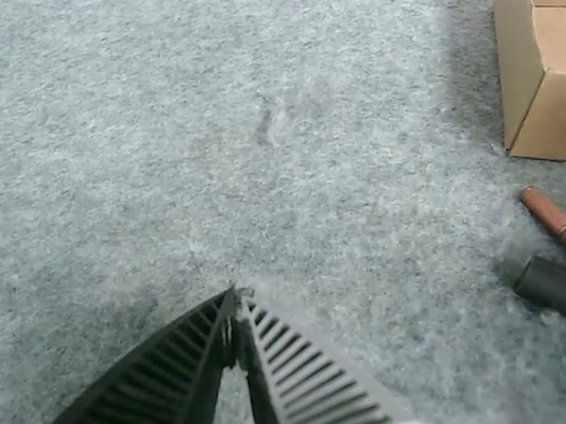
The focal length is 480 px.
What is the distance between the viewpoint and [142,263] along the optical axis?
0.758ft

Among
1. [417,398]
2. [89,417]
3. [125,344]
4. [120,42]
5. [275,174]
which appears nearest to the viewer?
[89,417]

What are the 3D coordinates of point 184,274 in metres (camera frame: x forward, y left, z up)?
(0.226, 0.047, -0.029)

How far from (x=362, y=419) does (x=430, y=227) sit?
16.1cm

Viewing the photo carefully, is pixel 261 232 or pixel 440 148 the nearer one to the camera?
pixel 261 232

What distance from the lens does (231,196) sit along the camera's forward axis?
0.25m

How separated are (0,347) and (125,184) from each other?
0.334ft

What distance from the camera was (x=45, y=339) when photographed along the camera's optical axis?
20.9 centimetres

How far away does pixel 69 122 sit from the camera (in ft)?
1.00

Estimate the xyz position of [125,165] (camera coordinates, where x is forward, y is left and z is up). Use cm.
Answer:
(27.5, 9.1, 2.6)

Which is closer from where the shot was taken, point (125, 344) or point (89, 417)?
point (89, 417)

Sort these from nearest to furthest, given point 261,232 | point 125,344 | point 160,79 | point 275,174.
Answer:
point 125,344 < point 261,232 < point 275,174 < point 160,79

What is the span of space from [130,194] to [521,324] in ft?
0.65

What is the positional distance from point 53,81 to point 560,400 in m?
0.34

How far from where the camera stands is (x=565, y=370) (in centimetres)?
18.6

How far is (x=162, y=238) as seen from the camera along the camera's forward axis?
0.787 ft

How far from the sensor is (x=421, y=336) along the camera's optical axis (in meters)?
0.20

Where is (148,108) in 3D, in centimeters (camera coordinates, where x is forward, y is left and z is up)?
(30.7, 8.6, 6.6)

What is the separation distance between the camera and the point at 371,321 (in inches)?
8.01

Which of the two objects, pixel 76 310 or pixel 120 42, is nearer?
pixel 76 310

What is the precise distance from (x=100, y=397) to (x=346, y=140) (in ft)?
0.70

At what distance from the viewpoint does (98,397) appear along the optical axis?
0.09m
